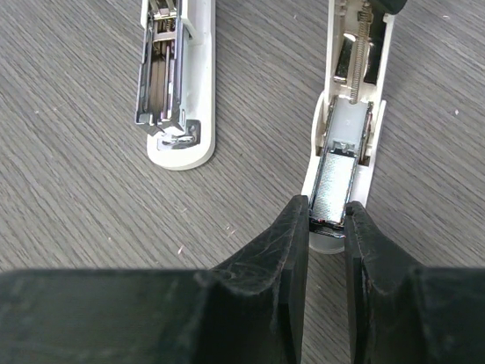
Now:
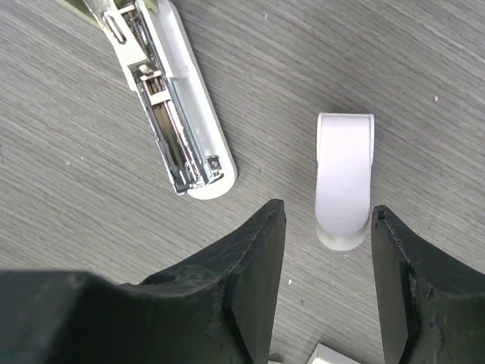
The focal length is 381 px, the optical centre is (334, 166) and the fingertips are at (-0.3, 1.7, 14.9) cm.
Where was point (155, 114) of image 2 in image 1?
[152, 65]
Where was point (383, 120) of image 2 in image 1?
[394, 124]
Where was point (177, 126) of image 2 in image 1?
[170, 77]
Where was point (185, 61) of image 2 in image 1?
[205, 29]
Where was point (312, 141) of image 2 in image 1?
[308, 132]
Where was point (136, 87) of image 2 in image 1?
[146, 25]
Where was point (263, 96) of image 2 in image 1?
[269, 81]
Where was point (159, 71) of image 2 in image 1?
[175, 14]
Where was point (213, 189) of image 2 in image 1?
[178, 157]
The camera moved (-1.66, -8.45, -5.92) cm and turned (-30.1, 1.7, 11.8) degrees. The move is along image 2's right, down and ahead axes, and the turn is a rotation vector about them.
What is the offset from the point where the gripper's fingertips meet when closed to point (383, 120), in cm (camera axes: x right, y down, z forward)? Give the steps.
Same point in image 1: (394, 124)
Lens distortion: small
With the camera's turn undone = (394, 124) rotated by (30.1, -1.7, -11.8) degrees = (359, -127)
Shift in y = -127 - 120 = -247 px
Pixels from centre = -127 - 166 = -293 px
Depth = (focal length * move down - pixels from centre * move ahead) / shift = (381 * (-8.45) - (-293) * (-5.92)) / (-247) = (-3219.45 - 1734.56) / (-247) = -4954.01 / (-247) = 20.1 cm
Right of the camera = (x - centre x) * depth / focal length = (383 - 334) * 20.1 / 381 = 2.6 cm
Down from the camera = (y - centre y) * depth / focal length = (120 - 166) * 20.1 / 381 = -2.4 cm
Offset = (right, down, depth) - fingertips = (2.6, -2.4, 20.1) - (-0.3, 1.7, 14.9) = (2.9, -4.1, 5.2) cm
Between the fingers? no
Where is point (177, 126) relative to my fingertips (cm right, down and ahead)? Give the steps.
Same point in image 1: (170, 77)
Lens distortion: small
With the camera's turn undone = (170, 77) rotated by (30.1, -1.7, -11.8) degrees = (60, -138)
Shift in y = -138 - 126 = -264 px
Pixels from centre = -138 - 166 = -304 px
Depth = (focal length * move down - pixels from centre * move ahead) / shift = (381 * (-8.45) - (-304) * (-5.92)) / (-264) = (-3219.45 - 1799.68) / (-264) = -5019.13 / (-264) = 19.0 cm
Right of the camera = (x - centre x) * depth / focal length = (177 - 334) * 19.0 / 381 = -7.8 cm
Down from the camera = (y - centre y) * depth / focal length = (126 - 166) * 19.0 / 381 = -2.0 cm
Offset = (right, down, depth) - fingertips = (-7.8, -2.0, 19.0) - (-0.3, 1.7, 14.9) = (-7.5, -3.7, 4.1) cm
Between the fingers? no
